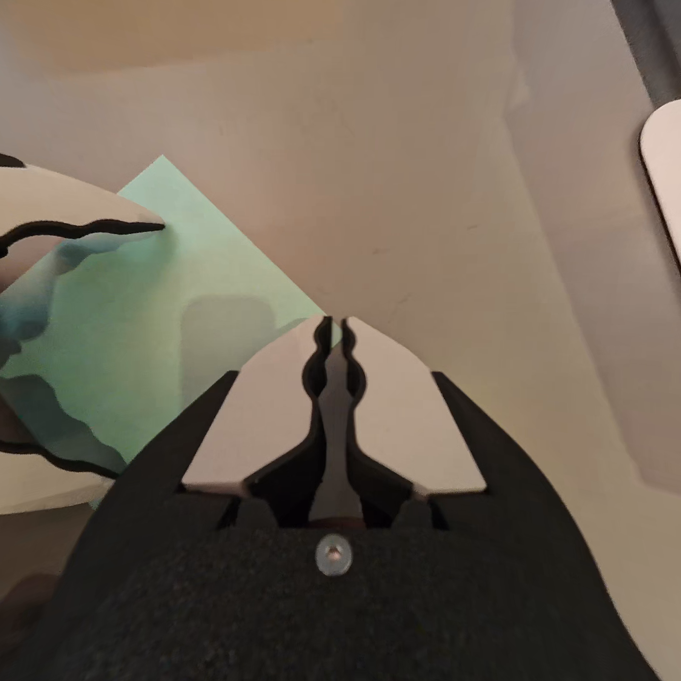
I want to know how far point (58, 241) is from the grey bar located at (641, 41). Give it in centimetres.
Roughly 36.7 cm in a straight line.
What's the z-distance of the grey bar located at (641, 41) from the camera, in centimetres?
It's 19.0 cm away.
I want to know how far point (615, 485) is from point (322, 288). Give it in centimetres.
Best guess: 17.9 cm.
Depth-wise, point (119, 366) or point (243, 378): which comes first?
Point (243, 378) is closer to the camera.
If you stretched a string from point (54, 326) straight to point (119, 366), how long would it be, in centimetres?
roughly 4.5 cm
